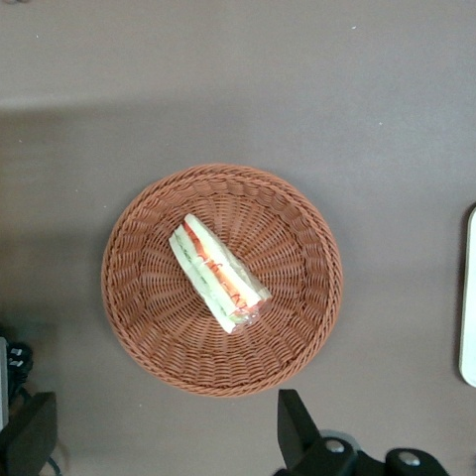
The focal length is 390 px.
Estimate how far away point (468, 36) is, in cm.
47.0
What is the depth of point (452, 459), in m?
0.559
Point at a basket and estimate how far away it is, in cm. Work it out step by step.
Position in the image: (263, 218)
Opposite edges: (102, 280), (341, 280)
Apparent size = 341 − 102 = 239 px
Real size ≈ 28.9 cm
Distance = focal length × real size ÷ apparent size = 390 × 28.9 ÷ 239 = 47.2 cm
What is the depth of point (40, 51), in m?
0.480
